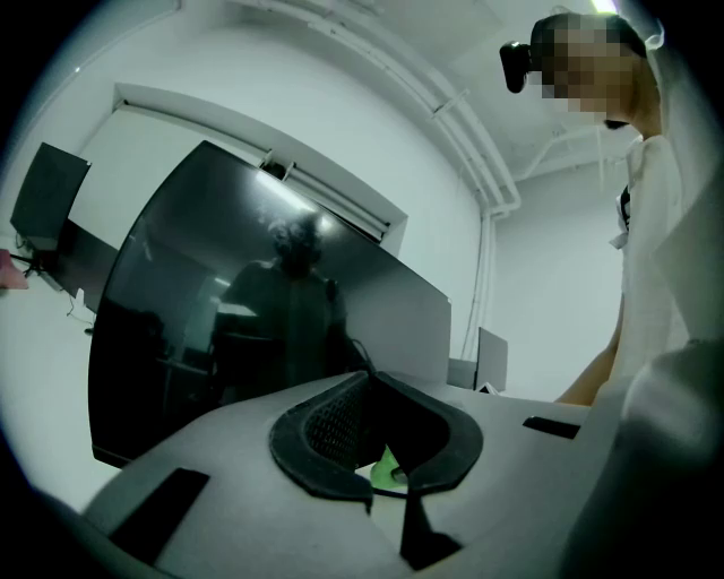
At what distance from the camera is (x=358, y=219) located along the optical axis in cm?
104.2

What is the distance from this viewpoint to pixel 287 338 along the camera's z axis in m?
0.175

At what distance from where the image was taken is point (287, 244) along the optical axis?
18.7 cm

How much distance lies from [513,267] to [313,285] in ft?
6.666

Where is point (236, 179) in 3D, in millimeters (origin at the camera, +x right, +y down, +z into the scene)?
(-147, -127, 150)

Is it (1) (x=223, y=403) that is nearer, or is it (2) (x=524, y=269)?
(1) (x=223, y=403)

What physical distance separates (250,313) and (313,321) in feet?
0.237

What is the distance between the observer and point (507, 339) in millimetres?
1282

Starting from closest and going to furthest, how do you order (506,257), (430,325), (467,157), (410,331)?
(410,331) → (430,325) → (467,157) → (506,257)

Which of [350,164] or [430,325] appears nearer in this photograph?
[430,325]

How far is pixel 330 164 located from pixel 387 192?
0.350 metres

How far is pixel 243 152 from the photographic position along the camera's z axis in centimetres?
62.7

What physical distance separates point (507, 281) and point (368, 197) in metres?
1.598

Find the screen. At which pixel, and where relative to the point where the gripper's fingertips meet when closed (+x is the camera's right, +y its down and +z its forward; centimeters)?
(248, 307), offset (-12.5, -3.5, 4.2)

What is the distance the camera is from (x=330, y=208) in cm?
94.7

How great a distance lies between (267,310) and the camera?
0.541ft

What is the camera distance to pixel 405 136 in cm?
103.7

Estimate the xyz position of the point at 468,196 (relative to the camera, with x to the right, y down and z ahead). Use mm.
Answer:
(1126, -1005, 1554)
